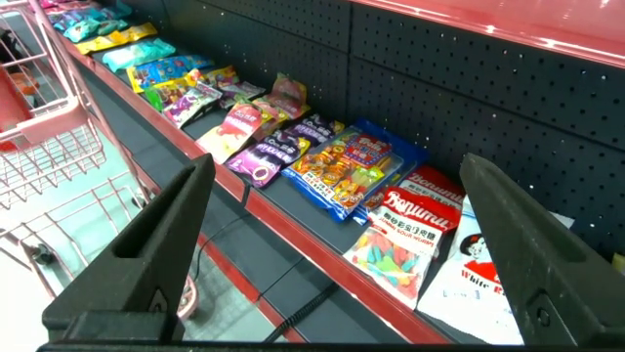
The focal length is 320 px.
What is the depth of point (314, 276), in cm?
93.5
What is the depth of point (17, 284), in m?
1.11
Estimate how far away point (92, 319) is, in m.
0.06
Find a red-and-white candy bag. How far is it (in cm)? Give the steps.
Position in the image: (415, 220)
Endpoints: (378, 283), (422, 195)
Apparent size = √((422 - 378)² + (283 - 195)²) = 98 px
Real size ≈ 16.5 cm
Distance = focal length × real size / apparent size = 320 × 16.5 / 98 = 53.9 cm
